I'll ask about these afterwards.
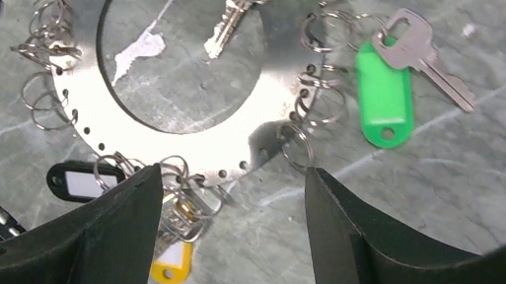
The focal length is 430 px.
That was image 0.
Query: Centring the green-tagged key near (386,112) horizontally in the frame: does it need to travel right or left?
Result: left
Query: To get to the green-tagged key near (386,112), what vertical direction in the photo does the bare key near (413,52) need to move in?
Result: down
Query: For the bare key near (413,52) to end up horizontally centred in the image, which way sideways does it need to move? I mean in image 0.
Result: left
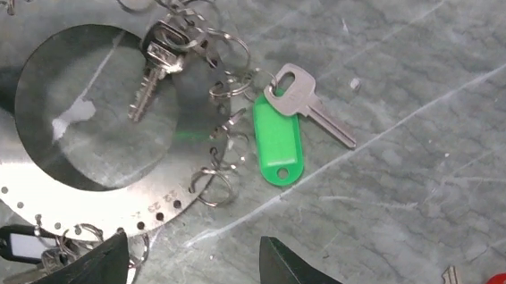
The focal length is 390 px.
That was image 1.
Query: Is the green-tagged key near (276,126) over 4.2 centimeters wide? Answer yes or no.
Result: no
